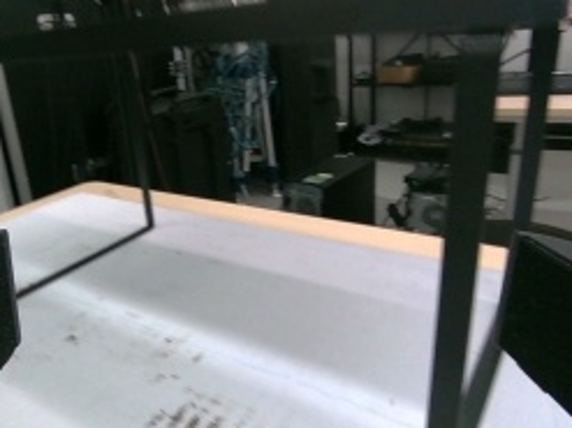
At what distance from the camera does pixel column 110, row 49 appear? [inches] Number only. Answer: 9.0
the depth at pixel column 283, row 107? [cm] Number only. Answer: 255.5
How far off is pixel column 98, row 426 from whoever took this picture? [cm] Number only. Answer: 27.6
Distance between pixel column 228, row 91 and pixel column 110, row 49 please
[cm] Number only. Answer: 221.1
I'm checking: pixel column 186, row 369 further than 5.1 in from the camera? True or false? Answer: true
